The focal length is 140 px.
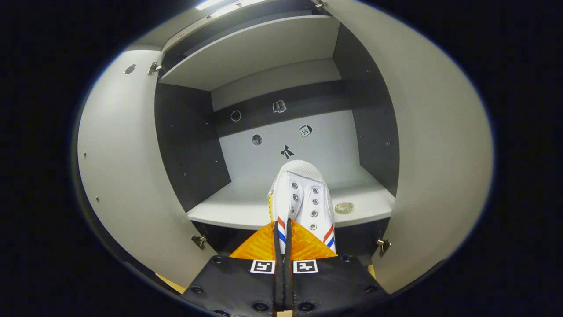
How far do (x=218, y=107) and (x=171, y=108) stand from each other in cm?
20.9

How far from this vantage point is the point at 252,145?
1.567ft

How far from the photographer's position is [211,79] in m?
0.351

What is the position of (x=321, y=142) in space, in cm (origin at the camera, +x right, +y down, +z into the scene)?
(12.1, -6.9, 42.4)

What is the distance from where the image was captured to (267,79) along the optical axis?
397mm

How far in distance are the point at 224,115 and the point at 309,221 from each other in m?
0.490

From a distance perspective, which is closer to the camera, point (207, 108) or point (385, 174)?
point (385, 174)

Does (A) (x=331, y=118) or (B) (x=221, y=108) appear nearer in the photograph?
(A) (x=331, y=118)

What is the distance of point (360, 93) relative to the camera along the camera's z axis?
0.253 metres

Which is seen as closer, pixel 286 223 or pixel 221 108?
pixel 286 223

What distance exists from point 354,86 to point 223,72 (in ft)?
1.263

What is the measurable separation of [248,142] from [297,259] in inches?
17.76

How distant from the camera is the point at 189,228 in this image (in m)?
0.274

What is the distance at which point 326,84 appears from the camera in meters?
0.363

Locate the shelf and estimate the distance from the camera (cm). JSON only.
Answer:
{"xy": [228, 207], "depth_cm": 32.0}

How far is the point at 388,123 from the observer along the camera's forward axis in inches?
6.76

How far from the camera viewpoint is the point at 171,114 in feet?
0.911

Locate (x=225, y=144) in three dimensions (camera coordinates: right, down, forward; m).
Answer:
(-0.218, -0.074, 0.501)

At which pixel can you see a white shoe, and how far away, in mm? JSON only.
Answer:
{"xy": [303, 198], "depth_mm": 160}
